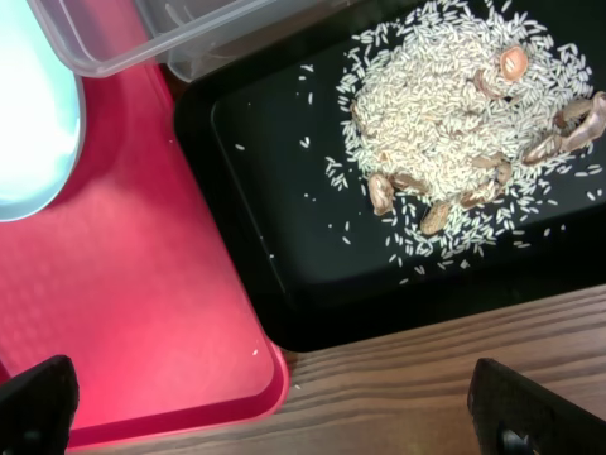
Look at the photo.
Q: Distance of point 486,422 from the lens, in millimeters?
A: 91 mm
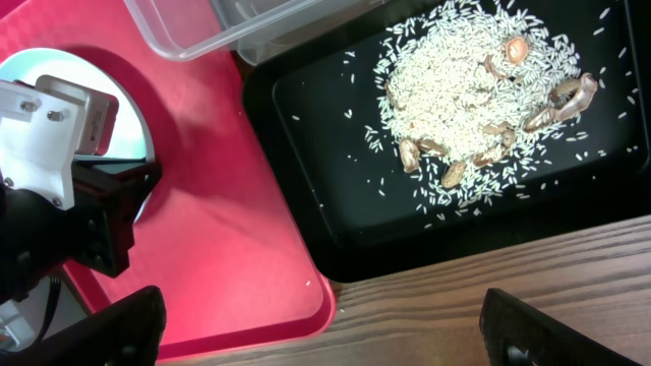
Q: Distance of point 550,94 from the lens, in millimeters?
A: 231 mm
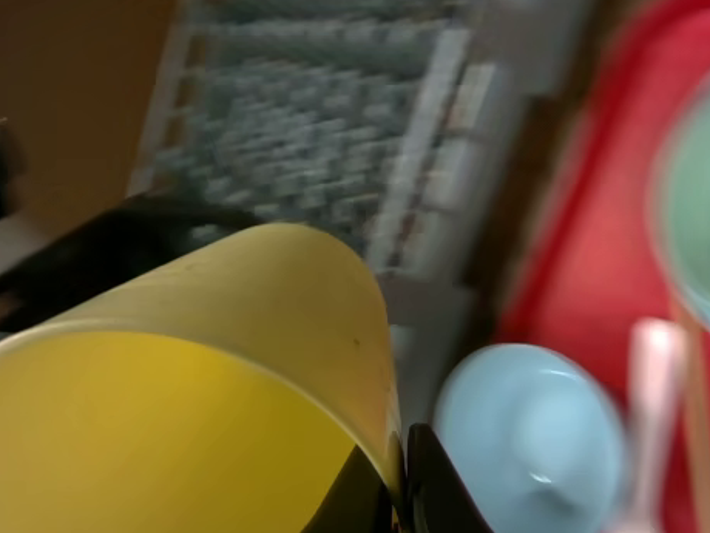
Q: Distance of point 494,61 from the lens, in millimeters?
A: 309 mm
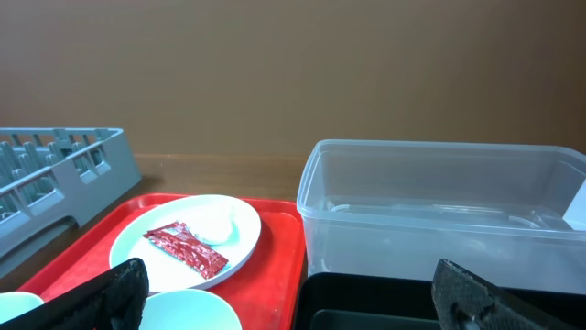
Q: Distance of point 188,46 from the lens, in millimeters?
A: 574 mm
